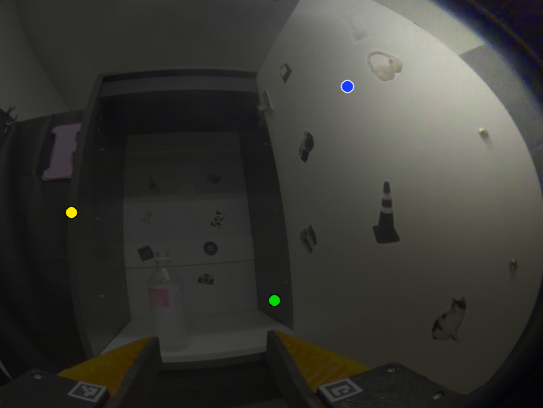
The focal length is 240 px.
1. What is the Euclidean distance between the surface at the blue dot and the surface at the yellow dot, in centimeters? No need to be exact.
roughly 45 cm
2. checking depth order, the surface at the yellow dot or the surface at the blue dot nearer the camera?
The nearer one is the surface at the blue dot.
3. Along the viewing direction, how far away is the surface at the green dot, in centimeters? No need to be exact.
Its depth is about 52 cm.
